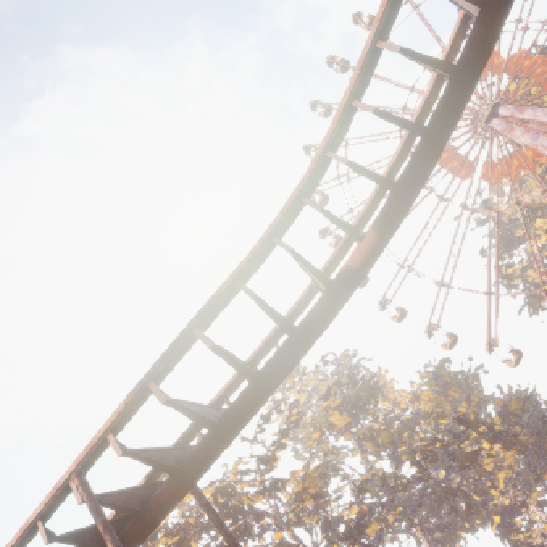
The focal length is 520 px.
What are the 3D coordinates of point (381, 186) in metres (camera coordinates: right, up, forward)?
(1.63, 1.40, 8.29)

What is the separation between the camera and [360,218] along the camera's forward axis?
364 inches

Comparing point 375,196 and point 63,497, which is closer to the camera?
point 63,497

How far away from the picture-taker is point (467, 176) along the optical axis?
53.6m

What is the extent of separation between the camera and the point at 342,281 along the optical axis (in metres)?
7.91

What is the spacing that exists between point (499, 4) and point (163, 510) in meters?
8.39

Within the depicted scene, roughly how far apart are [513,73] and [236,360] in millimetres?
53399

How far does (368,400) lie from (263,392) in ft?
180

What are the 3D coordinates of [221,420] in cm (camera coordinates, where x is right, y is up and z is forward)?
(-80, -210, 772)

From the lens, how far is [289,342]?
7813 mm

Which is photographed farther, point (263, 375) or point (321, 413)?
point (321, 413)

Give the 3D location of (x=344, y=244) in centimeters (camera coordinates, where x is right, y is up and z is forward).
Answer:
(118, 55, 926)

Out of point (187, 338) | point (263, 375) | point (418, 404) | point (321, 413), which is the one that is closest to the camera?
point (187, 338)

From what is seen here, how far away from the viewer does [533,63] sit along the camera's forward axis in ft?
159

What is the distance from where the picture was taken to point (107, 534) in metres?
6.81

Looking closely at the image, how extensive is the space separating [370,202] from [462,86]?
2.54m

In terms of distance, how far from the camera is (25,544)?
801 cm

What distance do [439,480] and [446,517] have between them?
68.9 feet

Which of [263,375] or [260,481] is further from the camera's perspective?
[260,481]

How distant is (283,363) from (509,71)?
53.1 m

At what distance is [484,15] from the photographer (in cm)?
697

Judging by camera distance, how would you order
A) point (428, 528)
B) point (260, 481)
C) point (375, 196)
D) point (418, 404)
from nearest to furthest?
point (375, 196) < point (260, 481) < point (428, 528) < point (418, 404)

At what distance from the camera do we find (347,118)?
729cm
